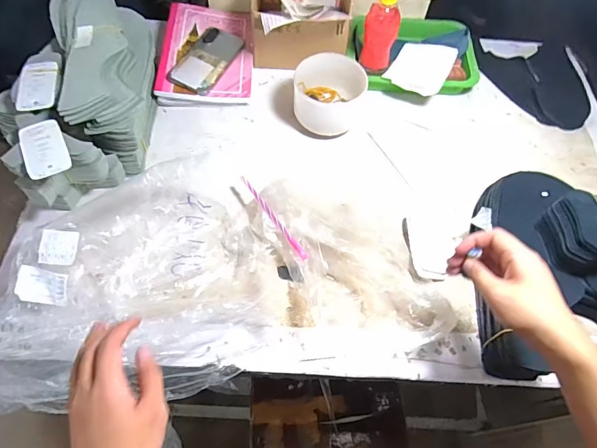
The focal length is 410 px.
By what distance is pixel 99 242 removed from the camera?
0.563 m

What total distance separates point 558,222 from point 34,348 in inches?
28.44

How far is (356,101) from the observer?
76.6cm

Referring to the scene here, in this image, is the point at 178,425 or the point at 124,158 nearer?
the point at 124,158

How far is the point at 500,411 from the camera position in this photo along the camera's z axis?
4.058 ft

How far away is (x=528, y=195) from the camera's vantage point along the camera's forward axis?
0.639m

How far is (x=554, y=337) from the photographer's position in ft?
1.233

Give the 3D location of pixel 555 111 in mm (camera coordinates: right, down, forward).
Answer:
(533, -234, 853)

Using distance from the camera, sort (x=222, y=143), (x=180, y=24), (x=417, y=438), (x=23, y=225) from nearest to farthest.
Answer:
(x=23, y=225) < (x=222, y=143) < (x=180, y=24) < (x=417, y=438)

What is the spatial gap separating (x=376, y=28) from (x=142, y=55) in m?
0.409

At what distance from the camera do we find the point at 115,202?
23.42 inches

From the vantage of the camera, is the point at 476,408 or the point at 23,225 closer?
the point at 23,225

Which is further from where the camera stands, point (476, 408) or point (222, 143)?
point (476, 408)

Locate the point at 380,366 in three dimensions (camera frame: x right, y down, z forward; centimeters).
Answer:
(11.1, 19.2, 55.7)

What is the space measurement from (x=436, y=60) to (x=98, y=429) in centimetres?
82.3

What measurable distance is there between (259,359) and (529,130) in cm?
65.0

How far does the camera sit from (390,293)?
0.573 meters

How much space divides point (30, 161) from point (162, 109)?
0.940 feet

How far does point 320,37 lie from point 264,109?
169 millimetres

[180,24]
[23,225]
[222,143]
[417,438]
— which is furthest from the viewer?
[417,438]

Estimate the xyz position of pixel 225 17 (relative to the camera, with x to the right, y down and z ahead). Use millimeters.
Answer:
(-154, -436, 872)

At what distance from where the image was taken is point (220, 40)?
0.826 meters

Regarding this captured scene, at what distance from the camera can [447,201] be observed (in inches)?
28.72
